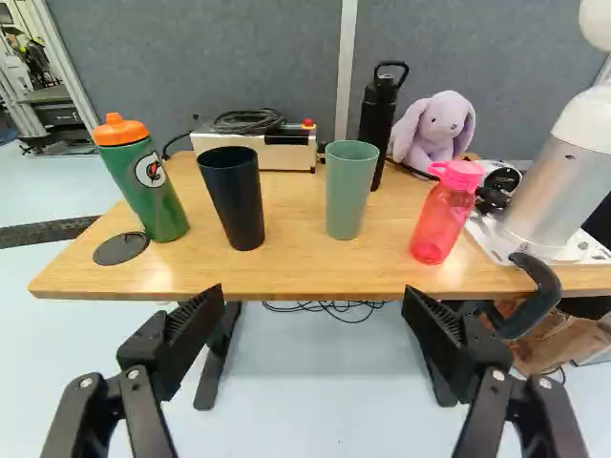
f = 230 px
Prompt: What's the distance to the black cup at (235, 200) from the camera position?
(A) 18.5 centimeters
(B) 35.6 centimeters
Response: (B)

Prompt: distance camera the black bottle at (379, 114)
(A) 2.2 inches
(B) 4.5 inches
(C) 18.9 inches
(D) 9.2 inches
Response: (C)

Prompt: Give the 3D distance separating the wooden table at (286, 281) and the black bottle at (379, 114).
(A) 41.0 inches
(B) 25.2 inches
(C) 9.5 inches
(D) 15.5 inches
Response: (D)

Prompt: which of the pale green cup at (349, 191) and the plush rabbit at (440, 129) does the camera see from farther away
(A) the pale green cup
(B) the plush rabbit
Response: (B)

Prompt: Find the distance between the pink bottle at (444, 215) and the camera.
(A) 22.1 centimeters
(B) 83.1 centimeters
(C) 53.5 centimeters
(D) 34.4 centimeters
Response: (D)

